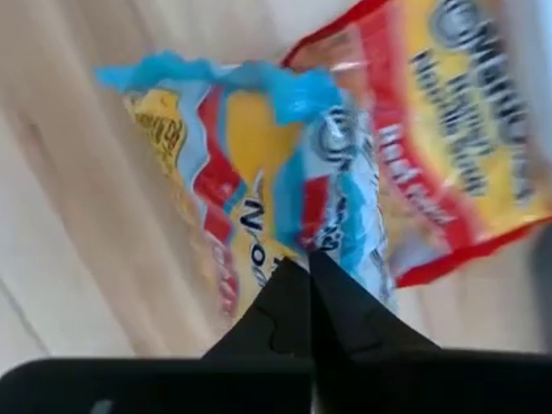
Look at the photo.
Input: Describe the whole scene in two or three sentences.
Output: Two colorful plastic packages lie on a pale wood-grain surface, one with blue edging and the other with red edging. A black gripper reaches in from the bottom of the view, over the lower part of the blue-edged one. The picture is somewhat blurry.
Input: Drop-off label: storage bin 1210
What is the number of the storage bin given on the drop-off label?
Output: 1210
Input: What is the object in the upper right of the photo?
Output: A red and yellow food packet
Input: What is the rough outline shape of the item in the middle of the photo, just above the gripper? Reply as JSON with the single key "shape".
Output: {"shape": "rectangular"}
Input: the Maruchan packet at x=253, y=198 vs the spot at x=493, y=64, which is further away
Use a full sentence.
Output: Of the two, the Maruchan packet at x=253, y=198 and the spot at x=493, y=64, the farther is the spot at x=493, y=64.
